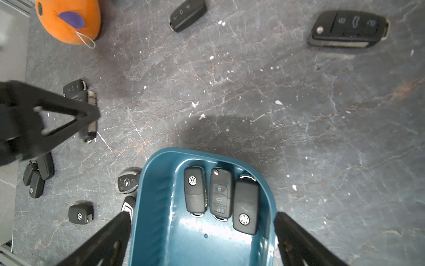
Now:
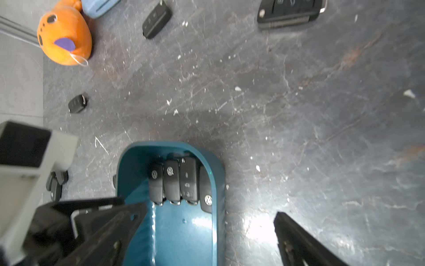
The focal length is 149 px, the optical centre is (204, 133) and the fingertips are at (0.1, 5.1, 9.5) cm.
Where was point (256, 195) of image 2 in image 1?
[290, 214]
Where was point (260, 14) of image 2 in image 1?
[318, 31]
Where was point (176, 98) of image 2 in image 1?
[205, 102]
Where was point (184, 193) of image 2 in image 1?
[213, 207]
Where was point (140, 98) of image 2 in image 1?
[159, 96]
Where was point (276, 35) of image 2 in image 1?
[326, 55]
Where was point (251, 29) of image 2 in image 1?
[299, 43]
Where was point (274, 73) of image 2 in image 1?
[320, 92]
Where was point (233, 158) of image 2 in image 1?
[267, 174]
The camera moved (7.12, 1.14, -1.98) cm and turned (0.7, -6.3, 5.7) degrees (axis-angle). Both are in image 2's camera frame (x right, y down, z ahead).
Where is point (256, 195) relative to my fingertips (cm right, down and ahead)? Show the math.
Same point in image 1: (290, 214)
Lens distortion: small
With the camera's turn undone = (290, 214) rotated by (-0.7, 6.3, -5.7) degrees = (323, 212)
Disparity in x = 323 - 256 = 67 px
Pixels from centre = 323 - 204 = 119 px
Depth = (focal length * move right - pixels from centre * move ahead) / disparity = (149 * 7.12 - 119 * (-1.98)) / 67 = (1060.88 - (-235.62)) / 67 = 1296.5 / 67 = 19.4 cm
Right of the camera ~ 6.7 cm
Down from the camera ~ 7.5 cm
From the fingertips = (right, down, depth) - fingertips = (6.7, 7.5, 19.4) - (0.1, 5.1, 9.5) = (6.6, 2.4, 9.9) cm
Would closing now pinch that exact spot? no
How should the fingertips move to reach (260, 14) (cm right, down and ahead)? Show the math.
Same point in image 1: (318, 31)
Lens distortion: small
With the camera's turn undone = (318, 31) rotated by (-0.7, 6.3, -5.7) degrees = (333, 12)
Disparity in x = 333 - 260 = 73 px
Pixels from centre = 333 - 204 = 129 px
Depth = (focal length * move right - pixels from centre * move ahead) / disparity = (149 * 7.12 - 129 * (-1.98)) / 73 = (1060.88 - (-255.42)) / 73 = 1316.3 / 73 = 18.0 cm
Right of the camera ~ 6.9 cm
Down from the camera ~ -13.3 cm
From the fingertips = (right, down, depth) - fingertips = (6.9, -13.3, 18.0) - (0.1, 5.1, 9.5) = (6.8, -18.4, 8.5) cm
Would closing now pinch that exact spot? no
